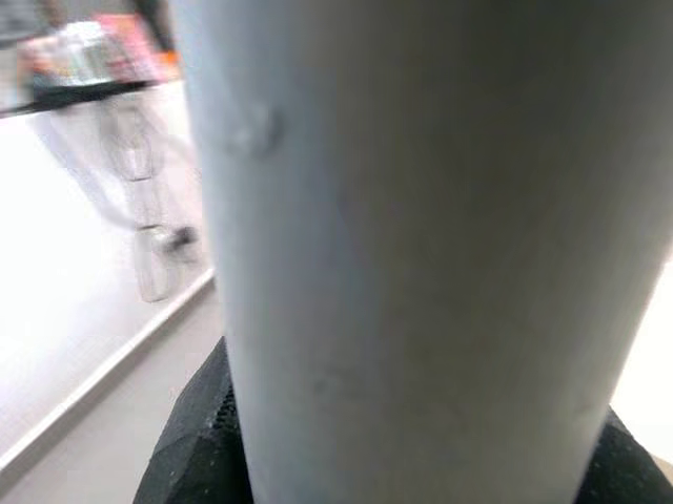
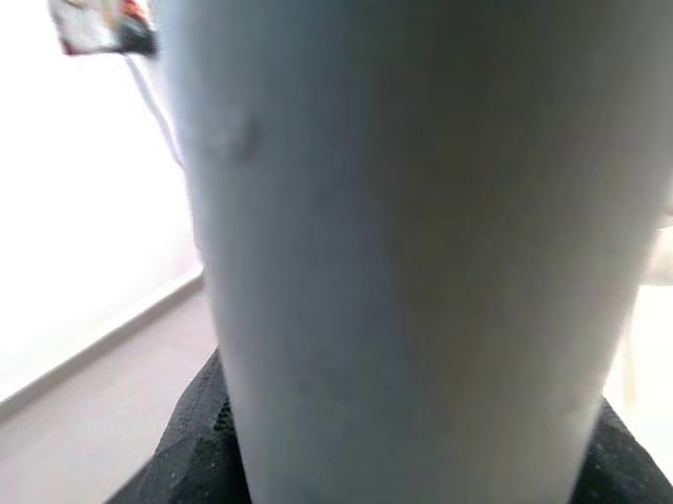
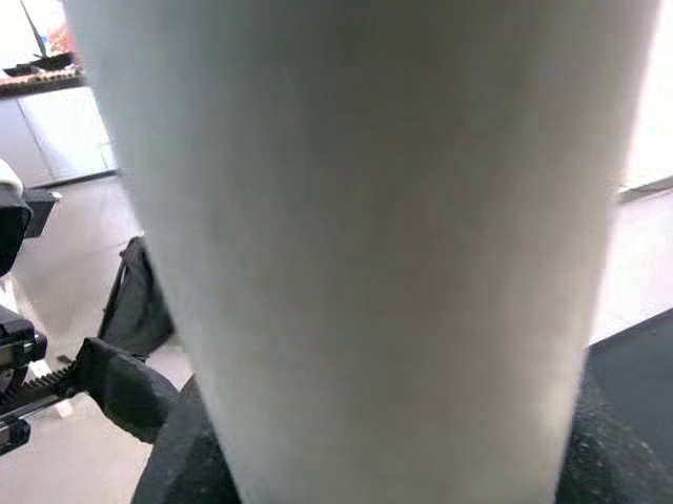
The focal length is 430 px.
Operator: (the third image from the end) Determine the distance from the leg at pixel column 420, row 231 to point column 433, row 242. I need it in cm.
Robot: 0.2 cm
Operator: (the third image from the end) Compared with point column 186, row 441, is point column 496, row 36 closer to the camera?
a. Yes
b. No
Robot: a
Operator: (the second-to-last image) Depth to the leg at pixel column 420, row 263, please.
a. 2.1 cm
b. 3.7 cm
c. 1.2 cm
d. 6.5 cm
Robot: b
